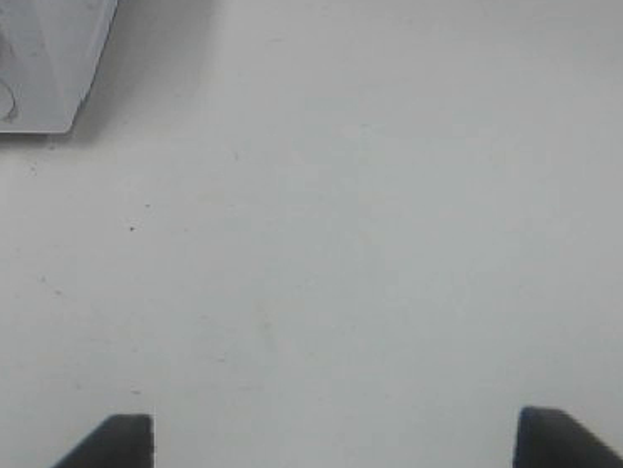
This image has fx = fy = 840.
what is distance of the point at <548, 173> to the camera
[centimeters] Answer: 52.5 cm
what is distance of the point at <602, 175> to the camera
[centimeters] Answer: 52.3 cm
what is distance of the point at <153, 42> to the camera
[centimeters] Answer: 62.2 cm
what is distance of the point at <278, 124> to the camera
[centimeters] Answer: 55.8 cm
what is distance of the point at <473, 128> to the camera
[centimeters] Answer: 55.5 cm
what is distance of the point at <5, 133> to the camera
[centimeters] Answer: 55.3 cm
